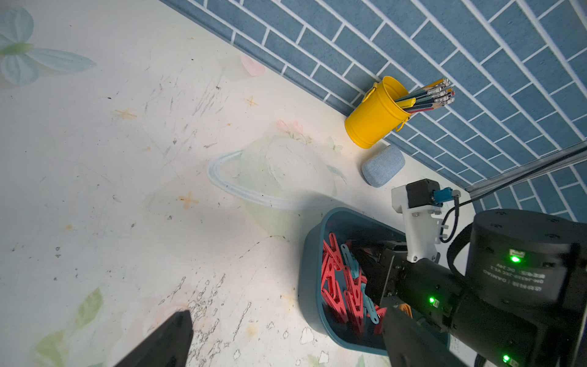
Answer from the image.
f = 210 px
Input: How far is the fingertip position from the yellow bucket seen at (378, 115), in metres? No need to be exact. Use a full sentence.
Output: The separation between the fingertips and the yellow bucket seen at (378, 115) measures 0.44 m.
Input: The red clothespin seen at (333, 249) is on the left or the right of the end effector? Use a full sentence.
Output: Compared with the jaws, the red clothespin seen at (333, 249) is off to the right.
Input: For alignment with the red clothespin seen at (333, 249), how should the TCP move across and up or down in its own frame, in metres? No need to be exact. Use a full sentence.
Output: The alignment correction needed for the red clothespin seen at (333, 249) in the gripper frame is 0.08 m right and 0.14 m down.
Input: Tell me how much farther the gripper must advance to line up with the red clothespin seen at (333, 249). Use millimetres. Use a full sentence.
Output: The approach depth from the fingertips to the red clothespin seen at (333, 249) is about 204 mm.
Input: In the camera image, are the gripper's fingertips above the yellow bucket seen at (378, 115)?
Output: No.
